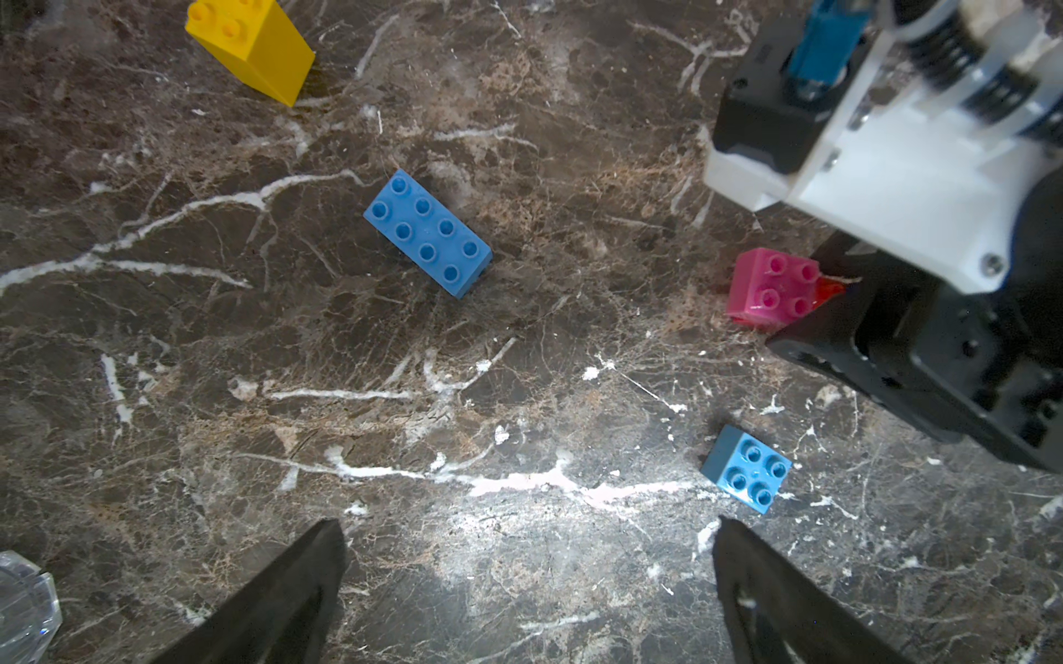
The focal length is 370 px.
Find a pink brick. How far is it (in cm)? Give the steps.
Location: (773, 286)
Endpoints: (765, 326), (781, 253)
Apparent span = sqrt((781 - 765)^2 + (326 - 253)^2) = 75 px
Actual span ≈ 3.7 cm
Depth = focal length * actual span / apparent span = 370 * 3.7 / 75 = 18.3 cm
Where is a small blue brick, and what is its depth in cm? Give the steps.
Location: (407, 215)
Endpoints: (380, 191), (477, 277)
Apparent span = sqrt((477 - 380)^2 + (277 - 191)^2) = 130 px
Actual span ≈ 6.6 cm
Depth = focal length * actual span / apparent span = 370 * 6.6 / 130 = 18.8 cm
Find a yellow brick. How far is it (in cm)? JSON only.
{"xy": [245, 31], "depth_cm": 17.6}
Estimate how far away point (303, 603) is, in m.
0.079
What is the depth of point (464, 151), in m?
0.218
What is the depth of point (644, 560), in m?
0.222
